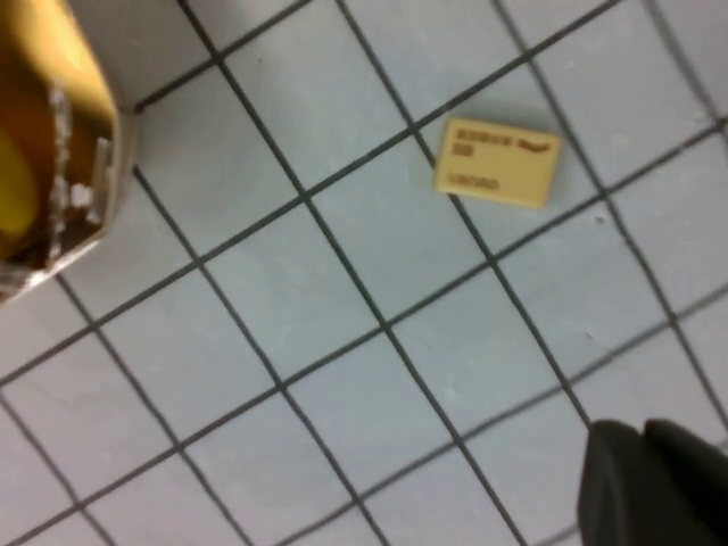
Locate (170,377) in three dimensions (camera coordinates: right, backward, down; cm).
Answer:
(-7.0, -25.1, 3.2)

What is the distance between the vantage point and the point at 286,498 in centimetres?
26.4

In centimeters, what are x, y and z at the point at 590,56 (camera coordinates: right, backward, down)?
(7.6, -23.2, -7.7)

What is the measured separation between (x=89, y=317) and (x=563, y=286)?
0.169 meters

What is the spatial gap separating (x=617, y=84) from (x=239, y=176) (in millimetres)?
131

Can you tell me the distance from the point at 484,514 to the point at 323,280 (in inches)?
4.37

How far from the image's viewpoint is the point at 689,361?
0.823ft

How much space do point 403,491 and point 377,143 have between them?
5.15 inches

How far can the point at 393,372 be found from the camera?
254 millimetres

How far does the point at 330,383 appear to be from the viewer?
253 millimetres

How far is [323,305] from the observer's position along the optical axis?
247 mm

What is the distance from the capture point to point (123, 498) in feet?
0.865

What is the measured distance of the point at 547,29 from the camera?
23.1cm

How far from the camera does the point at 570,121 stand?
0.235 meters

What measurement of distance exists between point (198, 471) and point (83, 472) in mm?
42

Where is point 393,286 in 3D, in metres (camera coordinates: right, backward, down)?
(0.011, -0.246, -0.001)

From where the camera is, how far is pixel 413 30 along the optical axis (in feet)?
0.754

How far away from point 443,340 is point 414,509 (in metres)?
0.068
